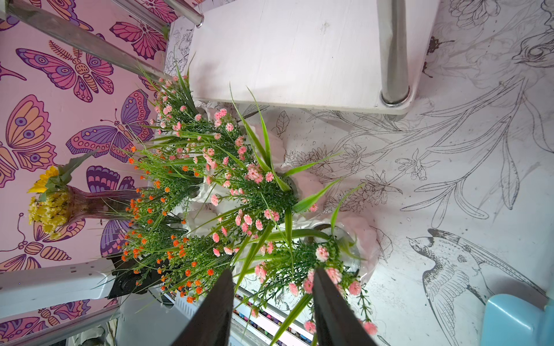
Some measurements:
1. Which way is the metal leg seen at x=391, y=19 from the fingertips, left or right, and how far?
0.076 metres to the right, roughly.
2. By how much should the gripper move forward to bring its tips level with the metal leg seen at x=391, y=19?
Around 0.091 metres forward.
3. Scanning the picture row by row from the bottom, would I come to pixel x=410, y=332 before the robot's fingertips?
Yes.
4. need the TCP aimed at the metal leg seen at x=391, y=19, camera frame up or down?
Up, toward the metal leg seen at x=391, y=19.
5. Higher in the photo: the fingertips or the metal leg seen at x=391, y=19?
In the photo, the metal leg seen at x=391, y=19 appears higher than the fingertips.
